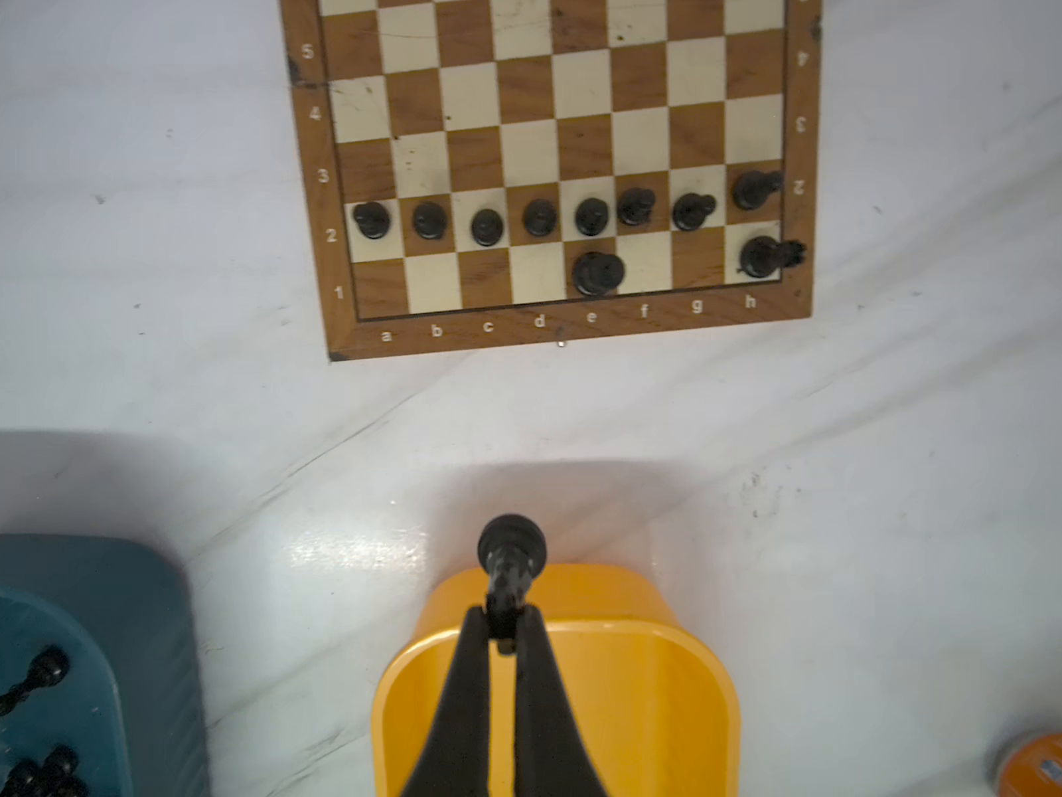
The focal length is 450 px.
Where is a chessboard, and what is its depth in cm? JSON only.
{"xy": [561, 159], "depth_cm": 20.6}
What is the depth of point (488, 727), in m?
0.06
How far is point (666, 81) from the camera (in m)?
0.20
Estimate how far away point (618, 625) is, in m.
0.19
